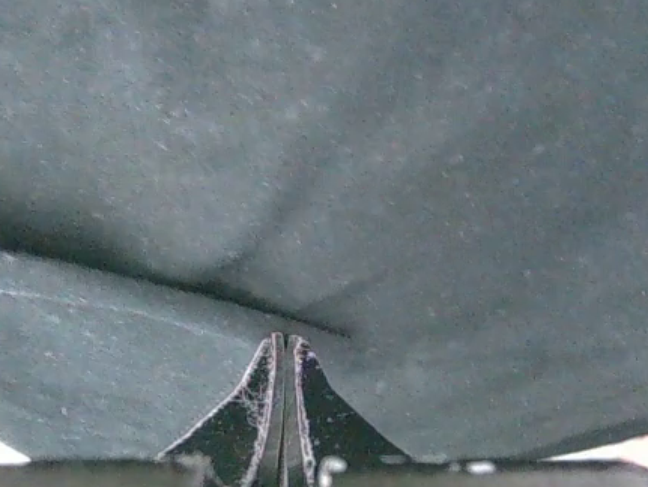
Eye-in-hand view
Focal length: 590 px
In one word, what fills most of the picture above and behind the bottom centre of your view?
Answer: Fabric
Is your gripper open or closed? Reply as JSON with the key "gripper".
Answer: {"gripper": "closed"}
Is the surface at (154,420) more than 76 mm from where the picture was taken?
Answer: Yes.
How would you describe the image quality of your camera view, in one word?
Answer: Grainy
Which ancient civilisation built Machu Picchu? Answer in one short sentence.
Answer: The Inca built Machu Picchu in the 15th century.
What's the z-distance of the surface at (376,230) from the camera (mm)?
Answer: 147
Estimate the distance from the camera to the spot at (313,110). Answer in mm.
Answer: 132
